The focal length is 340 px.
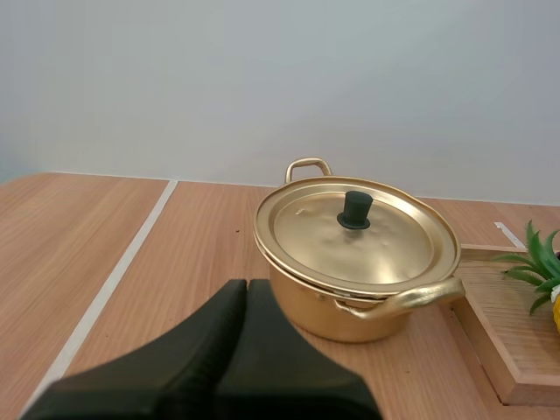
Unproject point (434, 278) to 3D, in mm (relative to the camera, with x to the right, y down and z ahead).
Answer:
(105, 52, 238)

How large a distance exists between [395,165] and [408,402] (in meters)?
0.32

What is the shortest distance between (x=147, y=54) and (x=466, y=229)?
0.45 m

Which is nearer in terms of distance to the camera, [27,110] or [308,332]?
[308,332]

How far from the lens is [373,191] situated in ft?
1.14

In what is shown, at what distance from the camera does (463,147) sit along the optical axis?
18.33 inches

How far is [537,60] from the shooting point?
409 millimetres

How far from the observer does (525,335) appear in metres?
0.28

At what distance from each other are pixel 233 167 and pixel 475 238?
330 millimetres

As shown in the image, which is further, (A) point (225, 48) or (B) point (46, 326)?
(A) point (225, 48)

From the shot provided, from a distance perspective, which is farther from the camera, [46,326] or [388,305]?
[46,326]

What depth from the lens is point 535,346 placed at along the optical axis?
0.27 meters

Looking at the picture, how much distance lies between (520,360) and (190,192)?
0.40 metres

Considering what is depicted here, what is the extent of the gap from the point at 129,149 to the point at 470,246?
0.45 m

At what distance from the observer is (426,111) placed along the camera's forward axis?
0.44m

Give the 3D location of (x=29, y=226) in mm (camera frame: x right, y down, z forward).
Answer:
(-286, 24, 379)

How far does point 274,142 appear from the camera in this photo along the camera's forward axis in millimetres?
465

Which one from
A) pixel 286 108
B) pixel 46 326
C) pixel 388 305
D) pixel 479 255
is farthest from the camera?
pixel 286 108

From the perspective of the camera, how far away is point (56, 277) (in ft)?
1.03

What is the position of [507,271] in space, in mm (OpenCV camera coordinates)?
(210, 63, 320)

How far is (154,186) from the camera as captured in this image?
47.7 centimetres

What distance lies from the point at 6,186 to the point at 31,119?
0.314ft

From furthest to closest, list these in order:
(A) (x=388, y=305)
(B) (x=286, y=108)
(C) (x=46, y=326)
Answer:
(B) (x=286, y=108) > (C) (x=46, y=326) > (A) (x=388, y=305)
